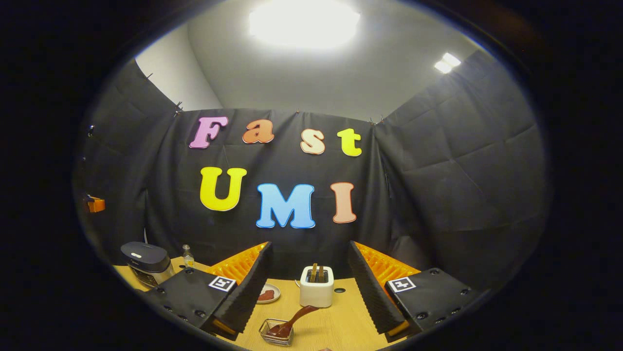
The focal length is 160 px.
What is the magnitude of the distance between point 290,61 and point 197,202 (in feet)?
7.902

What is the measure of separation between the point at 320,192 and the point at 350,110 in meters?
2.510

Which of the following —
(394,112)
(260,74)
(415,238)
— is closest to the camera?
(415,238)

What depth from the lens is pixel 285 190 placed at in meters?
1.002

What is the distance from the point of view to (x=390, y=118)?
1081 millimetres

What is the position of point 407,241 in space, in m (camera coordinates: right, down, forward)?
(0.582, 0.437, 0.754)

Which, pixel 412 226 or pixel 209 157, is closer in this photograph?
pixel 412 226

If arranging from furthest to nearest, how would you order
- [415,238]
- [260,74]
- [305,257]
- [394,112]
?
[260,74] > [394,112] > [305,257] > [415,238]

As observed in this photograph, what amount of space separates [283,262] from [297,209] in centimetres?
40.7

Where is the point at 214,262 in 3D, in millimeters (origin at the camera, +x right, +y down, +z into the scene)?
(-642, 624, 728)

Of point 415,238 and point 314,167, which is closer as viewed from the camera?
point 415,238

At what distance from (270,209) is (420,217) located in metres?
0.898

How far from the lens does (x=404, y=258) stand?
0.713 m

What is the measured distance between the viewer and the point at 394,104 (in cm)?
238.7

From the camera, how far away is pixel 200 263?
688 mm

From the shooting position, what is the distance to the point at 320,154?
1.152 metres

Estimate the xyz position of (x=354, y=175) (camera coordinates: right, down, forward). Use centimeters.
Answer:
(30.8, -2.0, 112.5)

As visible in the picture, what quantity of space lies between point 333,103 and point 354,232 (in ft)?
8.662

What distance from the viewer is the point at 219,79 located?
1.908 metres

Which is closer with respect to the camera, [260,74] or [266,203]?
[266,203]

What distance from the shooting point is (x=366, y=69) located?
68.68 inches

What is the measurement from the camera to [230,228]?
843 mm

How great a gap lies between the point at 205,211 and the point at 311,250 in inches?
29.28
